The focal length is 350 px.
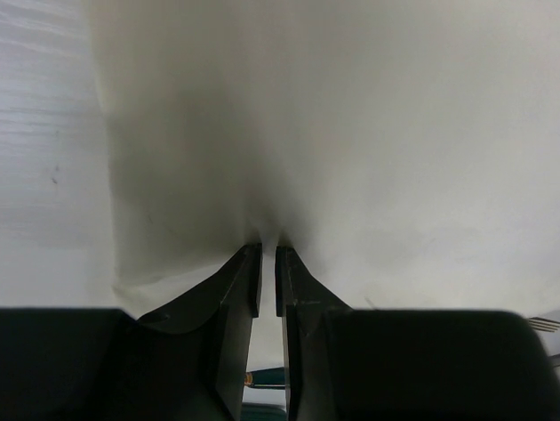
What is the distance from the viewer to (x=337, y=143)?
120mm

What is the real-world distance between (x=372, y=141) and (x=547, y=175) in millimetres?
108

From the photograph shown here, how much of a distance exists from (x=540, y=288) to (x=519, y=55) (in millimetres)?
233

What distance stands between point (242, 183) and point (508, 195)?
0.135 meters

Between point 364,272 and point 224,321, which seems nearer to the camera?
point 224,321

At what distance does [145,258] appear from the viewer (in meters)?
0.129

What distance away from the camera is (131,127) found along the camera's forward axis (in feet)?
0.313

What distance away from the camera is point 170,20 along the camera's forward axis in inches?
3.20

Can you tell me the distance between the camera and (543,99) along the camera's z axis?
134 millimetres

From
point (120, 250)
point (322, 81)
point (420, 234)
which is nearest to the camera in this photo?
point (322, 81)

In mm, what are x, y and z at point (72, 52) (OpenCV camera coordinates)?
(-48, -36, 80)

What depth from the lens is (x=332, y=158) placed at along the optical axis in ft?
0.406

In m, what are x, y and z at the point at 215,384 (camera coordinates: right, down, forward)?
(-0.012, 0.033, 0.066)

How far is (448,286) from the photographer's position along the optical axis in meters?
0.220

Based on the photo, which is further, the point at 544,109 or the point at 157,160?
the point at 544,109

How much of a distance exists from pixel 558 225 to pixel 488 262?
0.046m

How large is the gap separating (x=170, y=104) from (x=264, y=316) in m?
0.124

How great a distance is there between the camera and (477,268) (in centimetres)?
21.6

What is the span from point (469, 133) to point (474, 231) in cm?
7.1

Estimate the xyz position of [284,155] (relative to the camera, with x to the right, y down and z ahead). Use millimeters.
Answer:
(1, -18, 116)

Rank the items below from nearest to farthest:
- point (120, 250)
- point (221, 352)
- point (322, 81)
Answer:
point (221, 352), point (322, 81), point (120, 250)

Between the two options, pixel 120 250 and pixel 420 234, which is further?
pixel 420 234

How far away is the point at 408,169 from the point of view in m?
0.139
